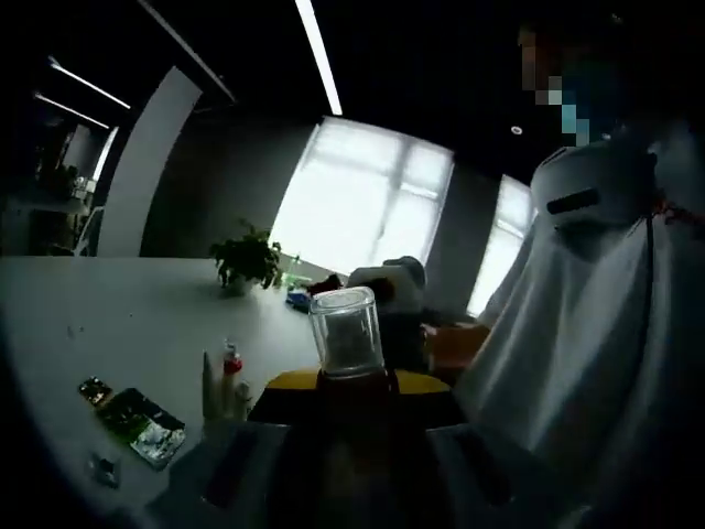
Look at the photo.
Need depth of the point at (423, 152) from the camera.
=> approx. 255 centimetres
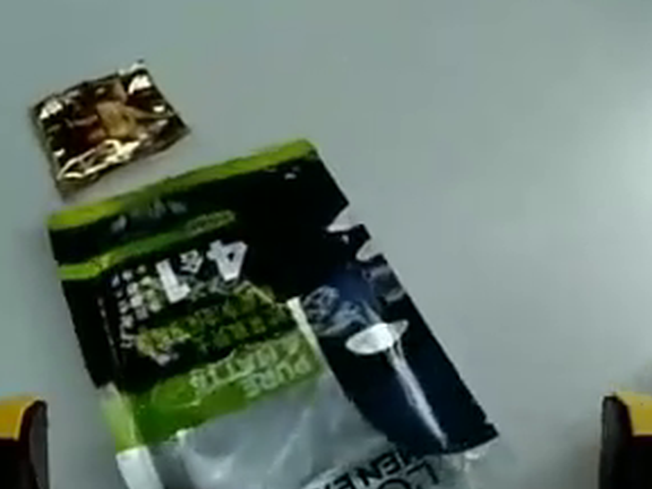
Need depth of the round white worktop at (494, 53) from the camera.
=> approx. 27 centimetres
